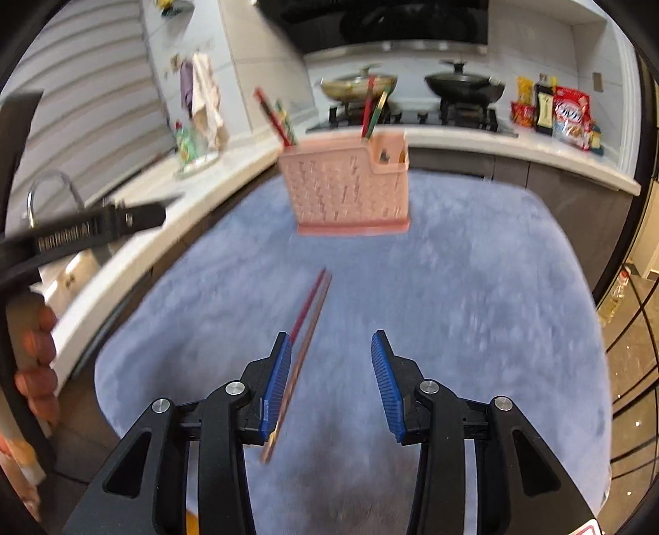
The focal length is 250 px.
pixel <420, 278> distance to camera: 0.304 m
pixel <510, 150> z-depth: 0.529 m
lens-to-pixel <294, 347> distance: 0.264 m
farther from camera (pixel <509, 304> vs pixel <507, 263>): pixel <507, 263>
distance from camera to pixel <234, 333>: 0.290 m
